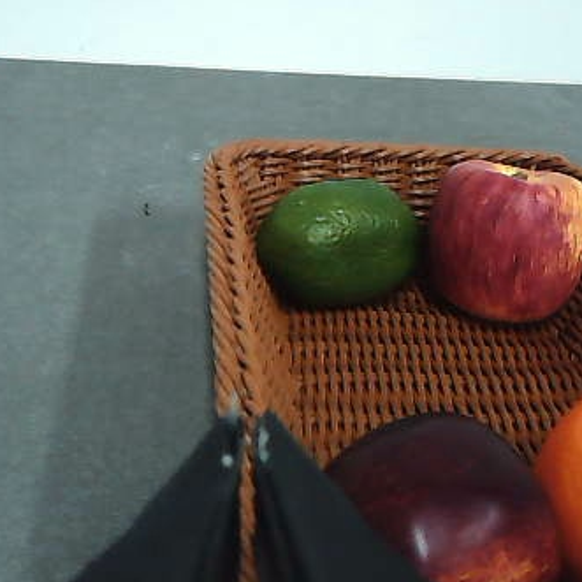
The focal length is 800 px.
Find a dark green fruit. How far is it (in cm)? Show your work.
Pixel: (338, 240)
Edges: (331, 180), (344, 305)
Size in the image = √((344 - 331)² + (305 - 180)²) = 126 px
Actual size ≈ 5.7 cm
Depth = focal length · actual size / size in the image = 800 · 5.7 / 126 = 36.2 cm
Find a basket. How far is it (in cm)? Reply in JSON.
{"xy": [410, 352], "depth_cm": 35.1}
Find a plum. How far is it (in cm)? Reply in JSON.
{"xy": [451, 521], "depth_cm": 19.7}
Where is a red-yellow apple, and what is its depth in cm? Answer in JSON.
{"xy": [510, 240], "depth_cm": 33.7}
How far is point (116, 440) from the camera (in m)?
0.306
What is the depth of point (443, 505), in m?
0.199
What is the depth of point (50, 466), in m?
0.292
